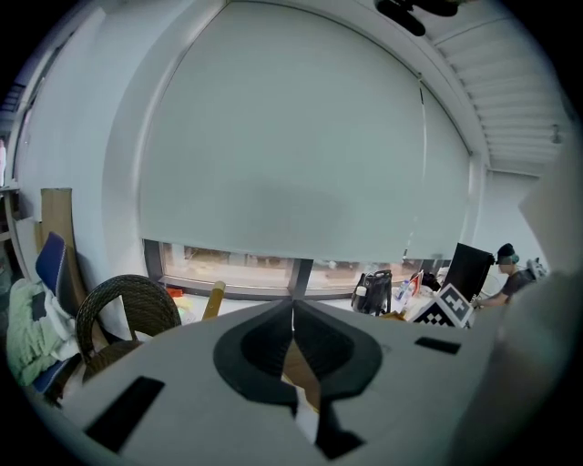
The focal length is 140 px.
[INFO] camera proximity the surface at (x=392, y=151) vs the surface at (x=329, y=116): surface at (x=329, y=116)
[INFO] estimated depth of the surface at (x=251, y=204) (millimeters): 579
[INFO] the surface at (x=287, y=144) distance from lens (millimeters): 545
[INFO] the surface at (x=216, y=145) camera depth (millimeters): 482
[INFO] measured depth of the surface at (x=278, y=106) (millimeters): 489
